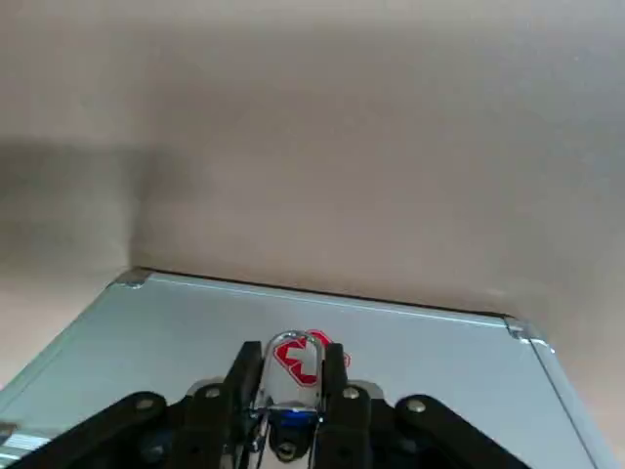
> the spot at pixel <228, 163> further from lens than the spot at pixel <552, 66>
yep
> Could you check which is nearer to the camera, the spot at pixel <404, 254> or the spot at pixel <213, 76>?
the spot at pixel <213, 76>
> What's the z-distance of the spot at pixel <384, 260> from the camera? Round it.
8 inches
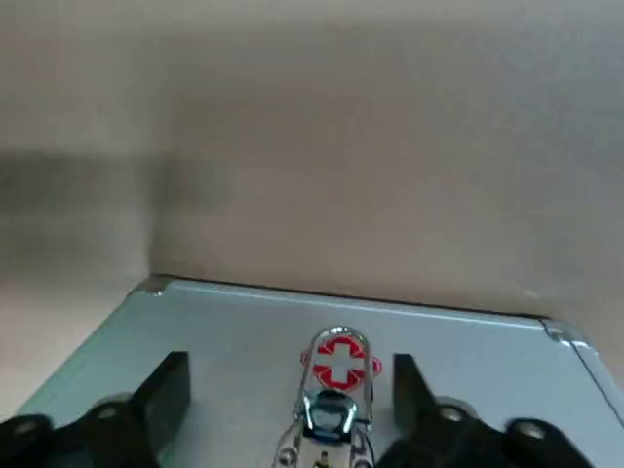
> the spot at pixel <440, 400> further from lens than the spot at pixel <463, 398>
nope
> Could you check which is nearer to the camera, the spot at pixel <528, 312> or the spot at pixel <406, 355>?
the spot at pixel <406, 355>
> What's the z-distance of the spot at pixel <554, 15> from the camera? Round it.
6 inches
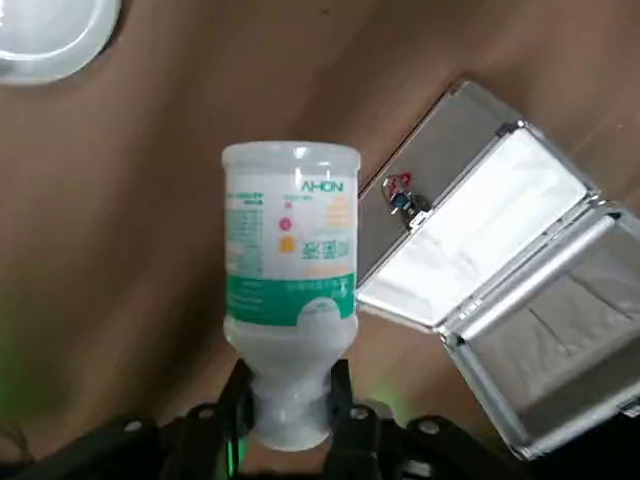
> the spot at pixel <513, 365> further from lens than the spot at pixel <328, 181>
yep
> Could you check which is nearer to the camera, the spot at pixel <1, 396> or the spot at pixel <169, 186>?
the spot at pixel <169, 186>
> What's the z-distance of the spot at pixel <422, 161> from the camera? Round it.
17 inches
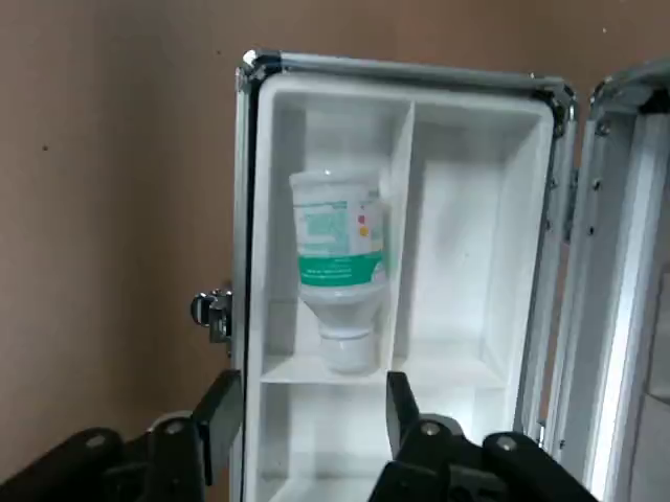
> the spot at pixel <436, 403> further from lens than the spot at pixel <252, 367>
yep
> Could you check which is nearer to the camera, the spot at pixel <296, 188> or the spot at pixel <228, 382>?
the spot at pixel <228, 382>
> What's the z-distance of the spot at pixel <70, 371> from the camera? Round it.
12 inches
